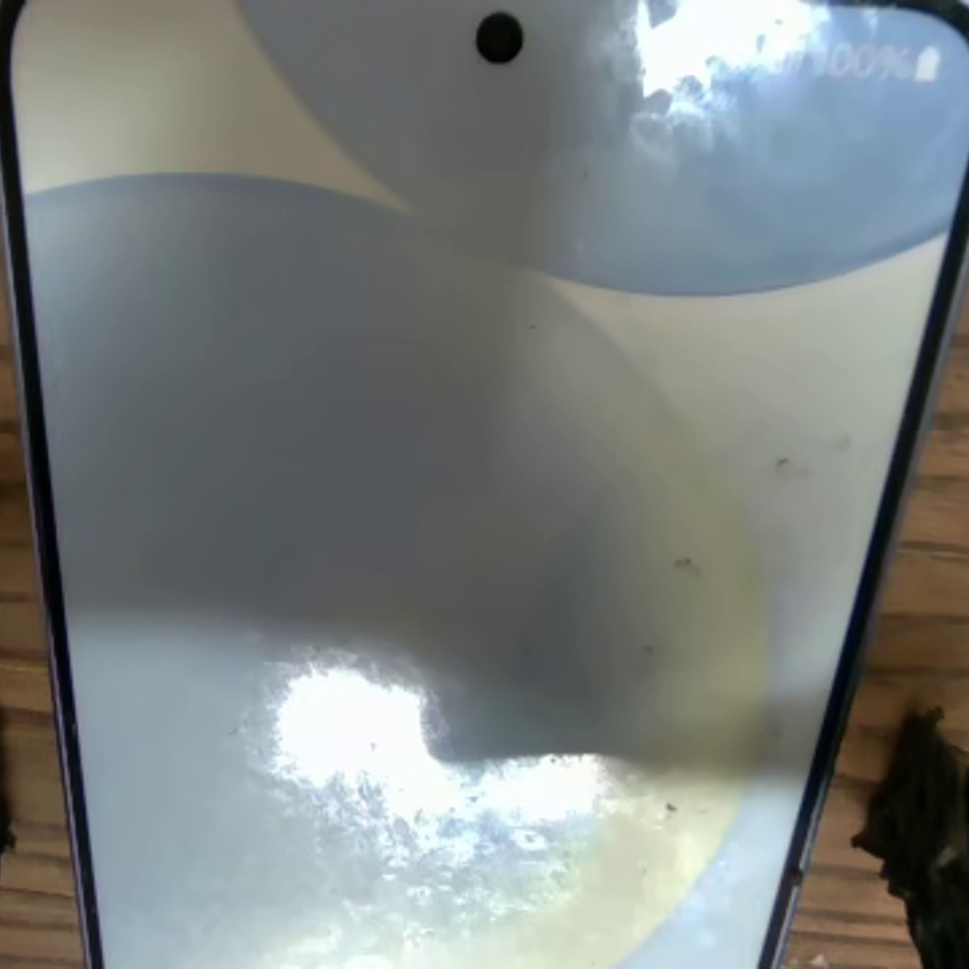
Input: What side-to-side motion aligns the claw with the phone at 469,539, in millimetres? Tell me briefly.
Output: 6 mm right, roughly.
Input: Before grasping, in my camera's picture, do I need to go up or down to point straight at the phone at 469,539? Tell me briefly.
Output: Shift up, then it points at the phone at 469,539.
